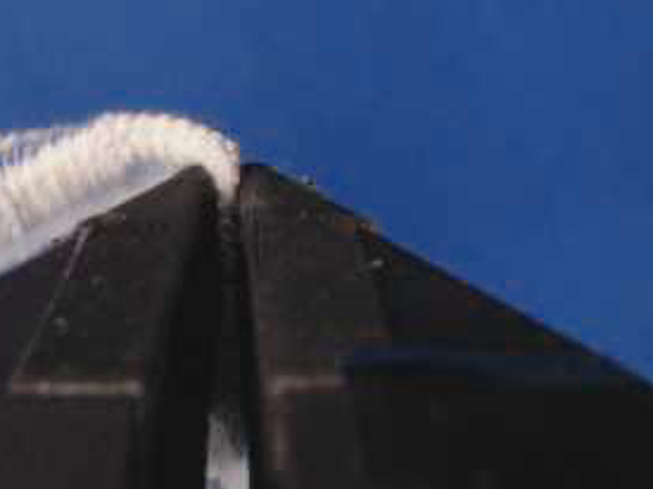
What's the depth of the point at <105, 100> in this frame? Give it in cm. About 34.4 cm.
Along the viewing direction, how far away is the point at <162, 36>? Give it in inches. About 13.8 in.
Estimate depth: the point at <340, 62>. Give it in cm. About 34.9 cm.
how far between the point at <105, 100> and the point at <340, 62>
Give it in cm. About 5.4 cm.
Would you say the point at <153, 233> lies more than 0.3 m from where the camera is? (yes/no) No.
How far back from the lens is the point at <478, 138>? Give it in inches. About 13.5 in.
